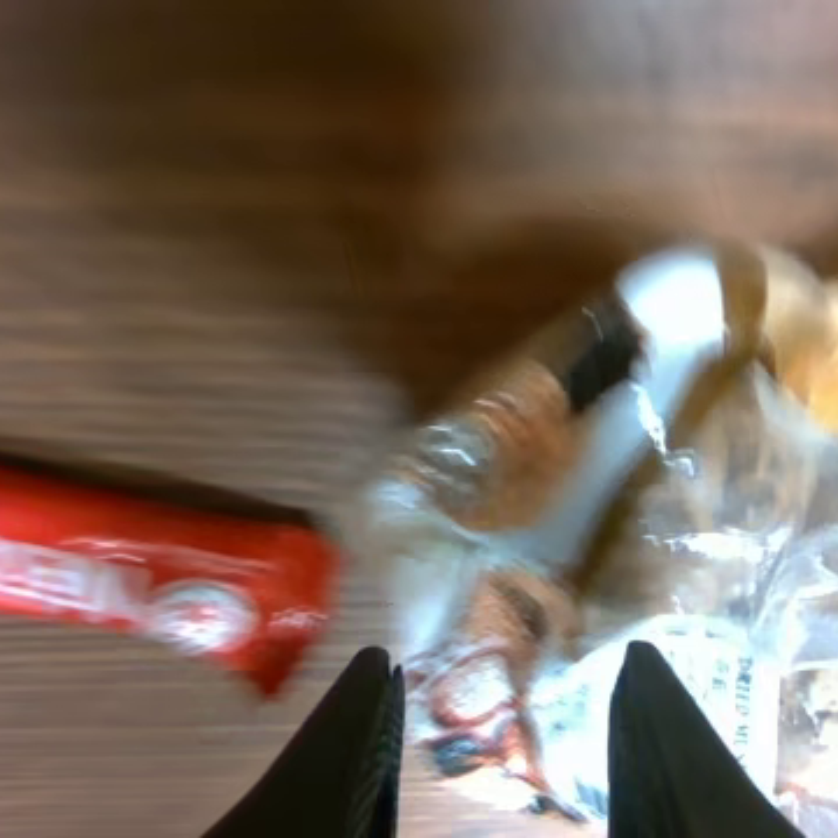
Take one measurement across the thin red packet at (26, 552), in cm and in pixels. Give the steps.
Real size ≈ 2.2 cm
Edge pixels: (14, 611), (43, 477)
Size in the image = sqrt((43 - 14)^2 + (611 - 477)^2) = 137 px
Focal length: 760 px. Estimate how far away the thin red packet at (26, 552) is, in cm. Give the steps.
Depth = focal length * real size / size in the image = 760 * 2.2 / 137 = 12.2 cm
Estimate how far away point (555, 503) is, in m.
0.109
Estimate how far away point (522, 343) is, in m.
0.113
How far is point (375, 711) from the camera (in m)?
0.071
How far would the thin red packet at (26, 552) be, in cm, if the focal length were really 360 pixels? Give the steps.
Depth = focal length * real size / size in the image = 360 * 2.2 / 137 = 5.8 cm
